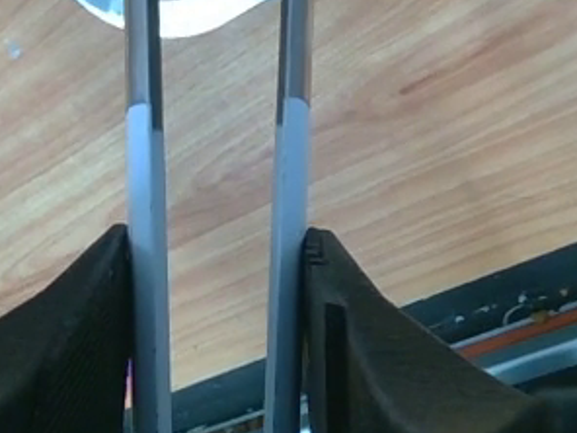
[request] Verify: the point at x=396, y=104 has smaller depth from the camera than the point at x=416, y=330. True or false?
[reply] False.
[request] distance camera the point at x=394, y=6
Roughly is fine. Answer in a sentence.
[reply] The point at x=394, y=6 appears at a camera distance of 24 cm.
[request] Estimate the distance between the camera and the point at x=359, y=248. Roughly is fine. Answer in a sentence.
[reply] The camera sees the point at x=359, y=248 at a depth of 29 cm.
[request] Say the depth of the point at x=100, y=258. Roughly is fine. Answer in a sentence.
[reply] The camera's distance to the point at x=100, y=258 comes out to 12 cm.
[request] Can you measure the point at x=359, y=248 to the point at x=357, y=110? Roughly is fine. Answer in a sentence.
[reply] The distance separating the point at x=359, y=248 and the point at x=357, y=110 is roughly 5 cm.
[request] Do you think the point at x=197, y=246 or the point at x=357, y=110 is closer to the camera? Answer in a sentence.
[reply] Of the point at x=197, y=246 and the point at x=357, y=110, the camera is closer to the point at x=357, y=110.
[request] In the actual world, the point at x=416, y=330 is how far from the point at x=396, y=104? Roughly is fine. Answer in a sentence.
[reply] distance from the point at x=416, y=330 to the point at x=396, y=104 is roughly 17 cm
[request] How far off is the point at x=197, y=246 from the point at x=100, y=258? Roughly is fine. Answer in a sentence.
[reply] A string stretched from the point at x=100, y=258 to the point at x=197, y=246 would measure 18 cm.
